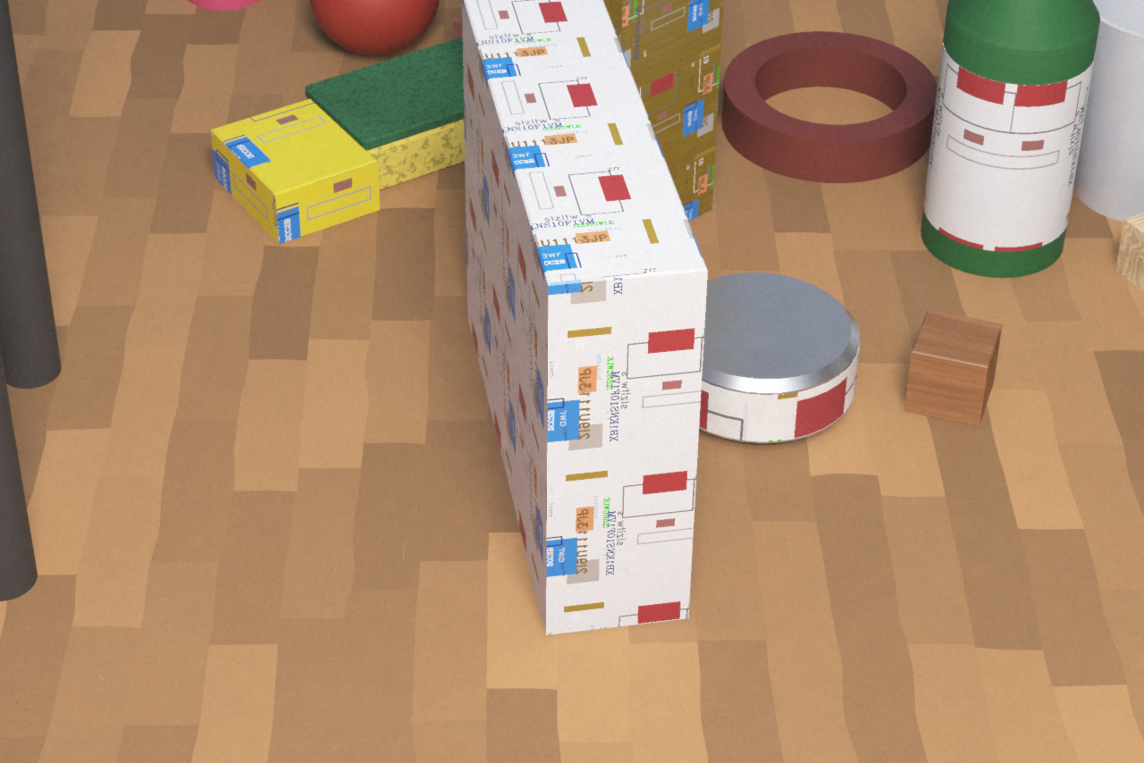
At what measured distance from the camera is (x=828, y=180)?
1198 millimetres

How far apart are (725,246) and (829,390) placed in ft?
0.487

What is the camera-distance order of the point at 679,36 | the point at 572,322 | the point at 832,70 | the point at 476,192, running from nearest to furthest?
the point at 572,322 < the point at 476,192 < the point at 679,36 < the point at 832,70

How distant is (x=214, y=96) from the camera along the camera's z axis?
4.125 feet

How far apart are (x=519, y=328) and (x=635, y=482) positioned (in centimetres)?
7.6

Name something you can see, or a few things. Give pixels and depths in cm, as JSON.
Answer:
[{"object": "cube", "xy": [953, 367], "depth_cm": 103.5}]

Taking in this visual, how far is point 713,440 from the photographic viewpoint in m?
1.041

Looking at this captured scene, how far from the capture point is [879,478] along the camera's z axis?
1022mm

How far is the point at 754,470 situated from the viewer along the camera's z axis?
1025 mm

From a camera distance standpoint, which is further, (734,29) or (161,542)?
(734,29)

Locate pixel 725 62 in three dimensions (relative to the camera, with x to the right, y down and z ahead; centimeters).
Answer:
(8.1, -16.7, 128.9)

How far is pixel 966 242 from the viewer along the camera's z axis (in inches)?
44.52

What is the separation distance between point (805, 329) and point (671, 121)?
136mm

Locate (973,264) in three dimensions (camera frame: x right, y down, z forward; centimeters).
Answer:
(18.6, -5.4, 113.6)

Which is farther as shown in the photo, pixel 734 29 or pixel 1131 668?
pixel 734 29

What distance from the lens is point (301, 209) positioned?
114.7 centimetres

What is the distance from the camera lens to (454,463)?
1026 mm

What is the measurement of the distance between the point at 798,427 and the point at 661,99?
176 mm
